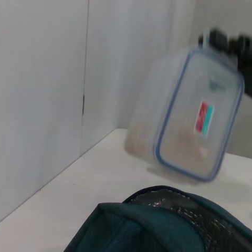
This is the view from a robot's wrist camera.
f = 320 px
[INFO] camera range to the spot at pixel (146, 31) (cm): 93.2
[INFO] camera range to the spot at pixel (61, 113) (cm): 58.9
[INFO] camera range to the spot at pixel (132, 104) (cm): 98.5
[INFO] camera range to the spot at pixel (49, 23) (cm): 48.5
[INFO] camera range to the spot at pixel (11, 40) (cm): 41.8
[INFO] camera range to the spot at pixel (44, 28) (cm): 47.8
